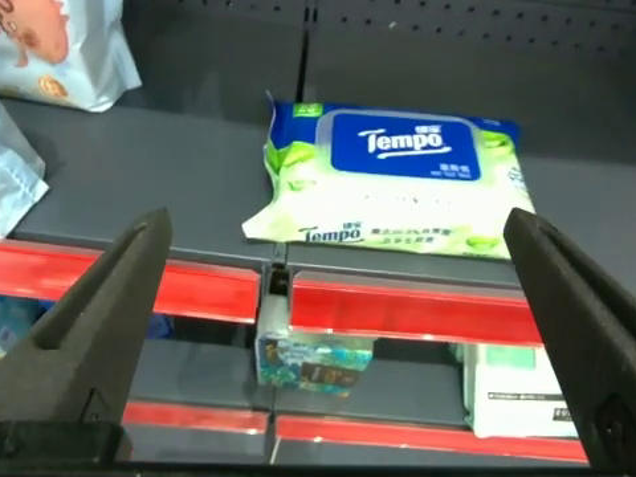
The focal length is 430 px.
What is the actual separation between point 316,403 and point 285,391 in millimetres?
49

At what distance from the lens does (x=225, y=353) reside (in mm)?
678

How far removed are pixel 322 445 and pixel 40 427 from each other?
2.192 feet

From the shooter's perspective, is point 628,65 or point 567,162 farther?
point 628,65

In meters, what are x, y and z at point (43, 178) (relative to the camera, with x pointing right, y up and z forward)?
(-0.200, 0.044, 0.312)

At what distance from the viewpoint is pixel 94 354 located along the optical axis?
7.6 cm

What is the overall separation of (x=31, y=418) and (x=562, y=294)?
101mm

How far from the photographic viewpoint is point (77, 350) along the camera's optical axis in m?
0.073

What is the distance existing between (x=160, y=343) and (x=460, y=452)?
1.585 ft

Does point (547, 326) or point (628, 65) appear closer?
point (547, 326)

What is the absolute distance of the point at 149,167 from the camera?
330mm

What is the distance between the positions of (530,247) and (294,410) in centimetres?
59.8

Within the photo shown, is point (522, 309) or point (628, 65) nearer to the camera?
point (522, 309)

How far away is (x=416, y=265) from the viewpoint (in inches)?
12.12

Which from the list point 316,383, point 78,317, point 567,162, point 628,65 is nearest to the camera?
point 78,317

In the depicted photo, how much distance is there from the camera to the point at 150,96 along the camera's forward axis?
37.5 cm

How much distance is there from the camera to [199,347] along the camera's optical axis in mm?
677

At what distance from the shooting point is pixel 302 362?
0.542m

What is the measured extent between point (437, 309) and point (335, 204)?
105 mm

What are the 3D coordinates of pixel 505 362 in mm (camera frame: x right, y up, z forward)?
(279, -185, 663)

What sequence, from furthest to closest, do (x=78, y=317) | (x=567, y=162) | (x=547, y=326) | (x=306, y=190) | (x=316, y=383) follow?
1. (x=316, y=383)
2. (x=567, y=162)
3. (x=306, y=190)
4. (x=547, y=326)
5. (x=78, y=317)

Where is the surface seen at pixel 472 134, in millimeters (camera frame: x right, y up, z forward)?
(108, 73, 311)

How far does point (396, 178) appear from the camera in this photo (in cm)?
28.0
